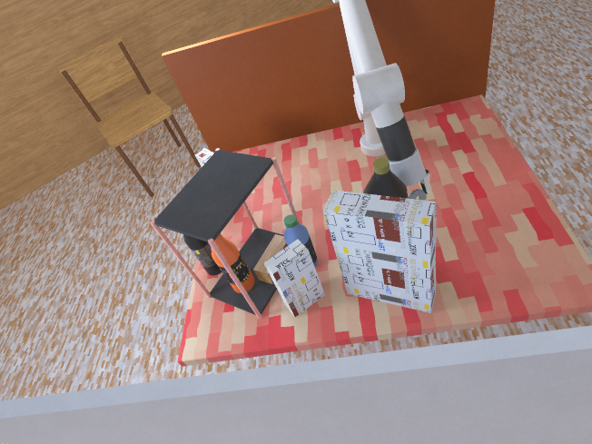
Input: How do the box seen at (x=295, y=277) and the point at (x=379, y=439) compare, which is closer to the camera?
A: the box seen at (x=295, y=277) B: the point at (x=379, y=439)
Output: B
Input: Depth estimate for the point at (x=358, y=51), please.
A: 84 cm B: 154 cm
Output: A
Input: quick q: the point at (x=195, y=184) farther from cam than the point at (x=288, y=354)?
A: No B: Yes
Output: A
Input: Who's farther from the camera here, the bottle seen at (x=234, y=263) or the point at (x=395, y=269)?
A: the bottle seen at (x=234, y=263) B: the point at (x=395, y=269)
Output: A
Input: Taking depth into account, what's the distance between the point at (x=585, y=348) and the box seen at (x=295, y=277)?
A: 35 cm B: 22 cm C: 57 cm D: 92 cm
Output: C
